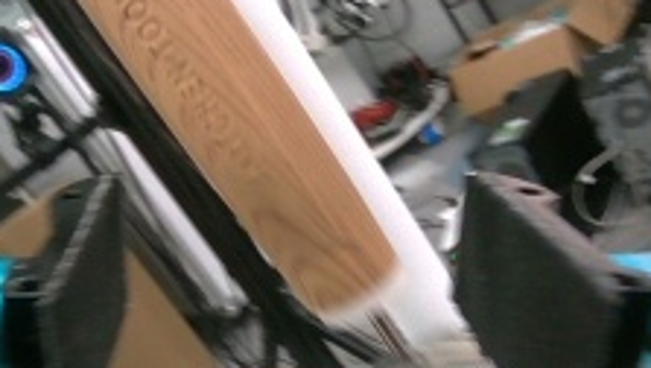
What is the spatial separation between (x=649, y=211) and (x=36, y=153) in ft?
4.634

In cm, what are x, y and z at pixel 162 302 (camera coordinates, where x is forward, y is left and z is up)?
(215.4, 57.3, -41.4)

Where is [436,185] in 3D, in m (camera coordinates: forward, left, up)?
(2.463, -0.400, -0.007)

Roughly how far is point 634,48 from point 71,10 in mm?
1327

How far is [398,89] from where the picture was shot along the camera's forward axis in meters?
3.096

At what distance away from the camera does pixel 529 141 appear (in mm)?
1582

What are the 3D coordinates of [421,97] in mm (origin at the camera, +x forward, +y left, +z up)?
(2986, -420, 389)

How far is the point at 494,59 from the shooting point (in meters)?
2.416

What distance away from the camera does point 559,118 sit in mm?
1648

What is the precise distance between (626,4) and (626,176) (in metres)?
1.101

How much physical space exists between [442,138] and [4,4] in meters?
1.969

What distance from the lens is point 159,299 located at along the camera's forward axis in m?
2.153

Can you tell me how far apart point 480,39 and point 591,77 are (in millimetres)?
1168

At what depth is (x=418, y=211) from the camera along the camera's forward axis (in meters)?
2.360

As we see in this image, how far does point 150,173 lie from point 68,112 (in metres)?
0.251

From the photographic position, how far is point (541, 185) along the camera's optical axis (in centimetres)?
157.8

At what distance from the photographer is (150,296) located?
214.1 centimetres

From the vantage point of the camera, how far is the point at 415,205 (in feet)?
7.877
